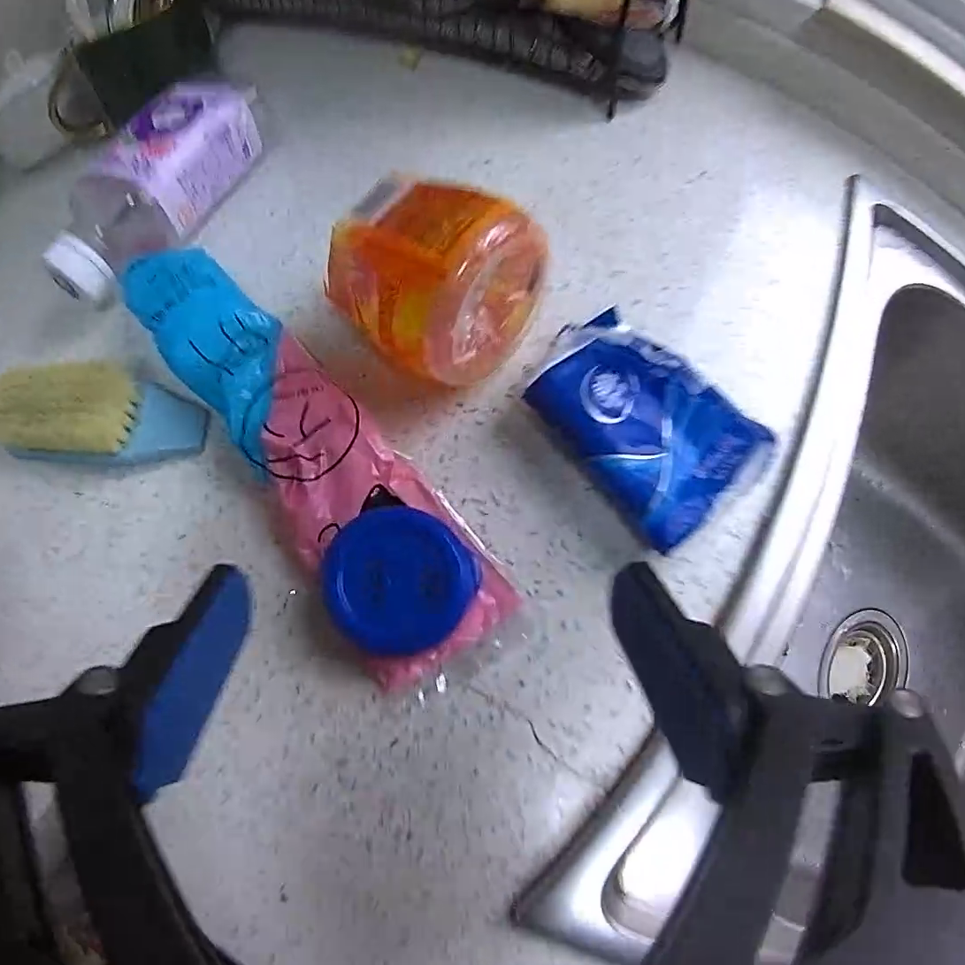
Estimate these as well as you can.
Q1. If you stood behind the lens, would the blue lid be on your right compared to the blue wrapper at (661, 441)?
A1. No.

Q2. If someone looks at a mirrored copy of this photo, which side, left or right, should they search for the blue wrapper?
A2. Left.

